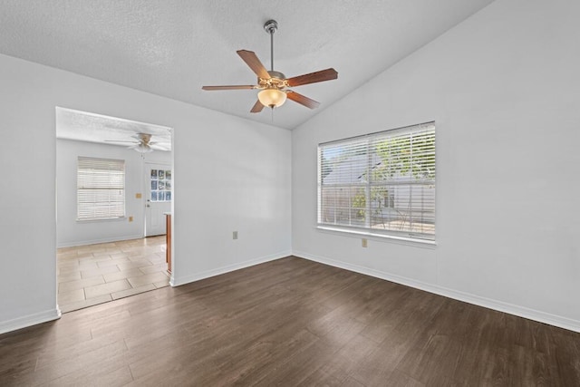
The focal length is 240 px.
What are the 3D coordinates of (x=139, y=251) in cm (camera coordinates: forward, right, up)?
(495, -312, -120)

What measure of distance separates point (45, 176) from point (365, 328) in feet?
11.3

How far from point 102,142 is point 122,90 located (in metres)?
3.73

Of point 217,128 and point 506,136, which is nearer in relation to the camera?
point 506,136

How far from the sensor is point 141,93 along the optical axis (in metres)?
2.97

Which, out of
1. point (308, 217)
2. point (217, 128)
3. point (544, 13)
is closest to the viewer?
point (544, 13)

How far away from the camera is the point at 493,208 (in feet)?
8.57

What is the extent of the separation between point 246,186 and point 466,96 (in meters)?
3.23

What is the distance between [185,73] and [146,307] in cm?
266

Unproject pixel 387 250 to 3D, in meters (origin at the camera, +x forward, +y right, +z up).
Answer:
(3.42, 1.39, -0.82)

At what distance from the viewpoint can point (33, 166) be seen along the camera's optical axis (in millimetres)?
2334

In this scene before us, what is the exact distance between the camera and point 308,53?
8.97 feet

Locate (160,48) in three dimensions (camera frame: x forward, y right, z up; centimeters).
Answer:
(236, -127, 143)

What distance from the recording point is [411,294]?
296cm

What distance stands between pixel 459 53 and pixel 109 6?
3548 mm

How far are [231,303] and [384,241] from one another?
7.31 feet

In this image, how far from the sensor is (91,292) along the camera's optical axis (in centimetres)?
297

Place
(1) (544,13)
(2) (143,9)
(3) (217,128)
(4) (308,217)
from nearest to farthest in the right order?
(2) (143,9)
(1) (544,13)
(3) (217,128)
(4) (308,217)

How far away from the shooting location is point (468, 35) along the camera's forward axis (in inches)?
108

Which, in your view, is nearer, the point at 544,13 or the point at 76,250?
the point at 544,13

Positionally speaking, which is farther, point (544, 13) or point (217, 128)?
point (217, 128)

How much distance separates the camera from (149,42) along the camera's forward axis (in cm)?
227

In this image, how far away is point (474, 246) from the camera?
2729mm
